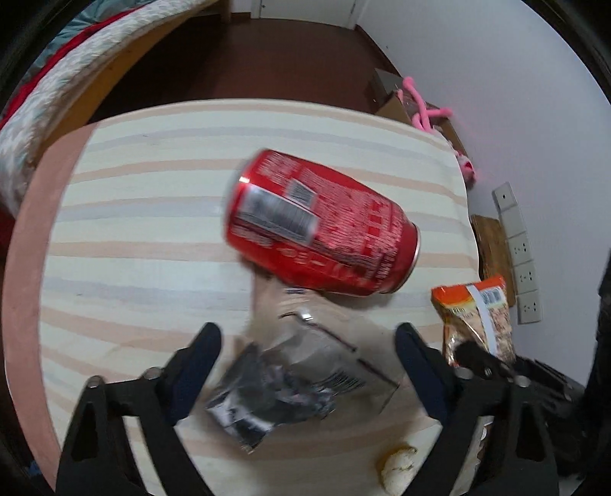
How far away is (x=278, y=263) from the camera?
0.399 feet

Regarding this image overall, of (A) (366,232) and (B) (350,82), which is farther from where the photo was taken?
(B) (350,82)

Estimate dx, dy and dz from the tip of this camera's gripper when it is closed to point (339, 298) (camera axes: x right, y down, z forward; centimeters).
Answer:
(2.2, -0.7, 3.0)

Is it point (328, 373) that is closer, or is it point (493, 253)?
point (328, 373)

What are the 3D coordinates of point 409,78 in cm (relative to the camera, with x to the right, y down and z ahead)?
(40.7, -72.1, 66.1)

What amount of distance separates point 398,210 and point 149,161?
20.5 cm

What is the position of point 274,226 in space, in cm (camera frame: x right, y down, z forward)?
(-1.6, -1.5, 10.9)

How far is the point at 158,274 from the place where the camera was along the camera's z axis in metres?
0.140

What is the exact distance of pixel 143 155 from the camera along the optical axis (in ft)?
0.529

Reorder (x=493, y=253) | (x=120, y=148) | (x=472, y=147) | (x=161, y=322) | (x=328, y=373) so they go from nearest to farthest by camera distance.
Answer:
(x=328, y=373) → (x=161, y=322) → (x=120, y=148) → (x=493, y=253) → (x=472, y=147)

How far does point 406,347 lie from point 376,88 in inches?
47.92

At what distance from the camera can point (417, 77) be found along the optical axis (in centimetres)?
82.6

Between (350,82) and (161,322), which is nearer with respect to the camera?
(161,322)

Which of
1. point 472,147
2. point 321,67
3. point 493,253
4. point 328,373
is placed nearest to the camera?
point 328,373

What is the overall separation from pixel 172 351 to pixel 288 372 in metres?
0.086

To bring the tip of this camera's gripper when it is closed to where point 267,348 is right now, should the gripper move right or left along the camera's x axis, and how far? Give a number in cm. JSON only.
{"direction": "left", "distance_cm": 1.9}

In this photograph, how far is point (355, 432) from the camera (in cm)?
13.6

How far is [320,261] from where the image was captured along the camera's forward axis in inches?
4.61

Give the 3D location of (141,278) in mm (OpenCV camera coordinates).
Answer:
(-119, 15, 136)

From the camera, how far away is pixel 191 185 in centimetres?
16.3

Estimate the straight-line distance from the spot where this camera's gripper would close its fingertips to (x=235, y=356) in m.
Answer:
0.055

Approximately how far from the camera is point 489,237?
52.4 cm

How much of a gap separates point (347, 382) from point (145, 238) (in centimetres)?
16.7

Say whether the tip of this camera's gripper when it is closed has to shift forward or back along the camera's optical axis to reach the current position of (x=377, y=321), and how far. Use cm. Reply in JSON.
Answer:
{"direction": "forward", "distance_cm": 3.2}

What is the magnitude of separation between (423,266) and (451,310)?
0.151ft

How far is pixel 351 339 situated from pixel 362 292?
3.0 cm

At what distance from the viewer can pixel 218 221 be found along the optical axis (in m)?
0.159
